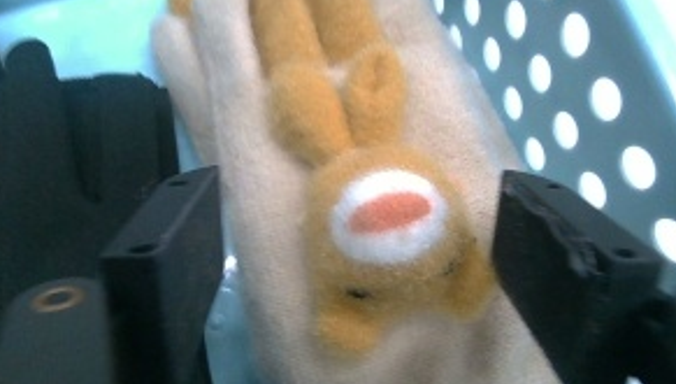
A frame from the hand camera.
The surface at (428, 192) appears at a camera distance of 10.1 cm.
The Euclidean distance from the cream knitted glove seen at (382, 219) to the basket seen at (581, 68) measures 5.3 cm.
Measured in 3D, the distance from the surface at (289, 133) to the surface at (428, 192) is 4.1 cm.
